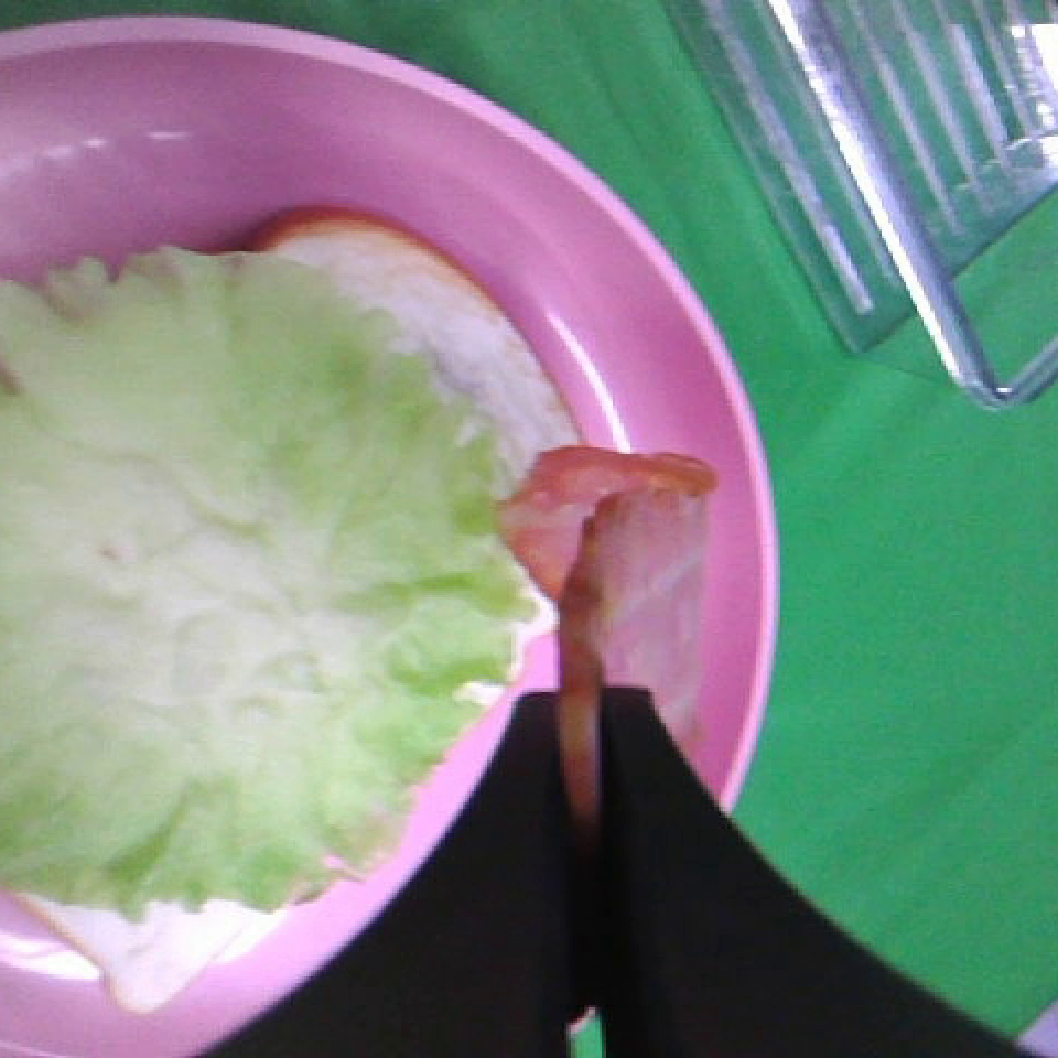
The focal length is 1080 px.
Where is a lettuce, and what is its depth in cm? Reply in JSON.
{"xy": [203, 594], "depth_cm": 18.6}
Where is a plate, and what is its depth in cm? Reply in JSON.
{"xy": [104, 137], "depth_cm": 17.8}
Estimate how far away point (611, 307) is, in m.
0.22
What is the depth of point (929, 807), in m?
0.31
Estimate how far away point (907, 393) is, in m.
0.28
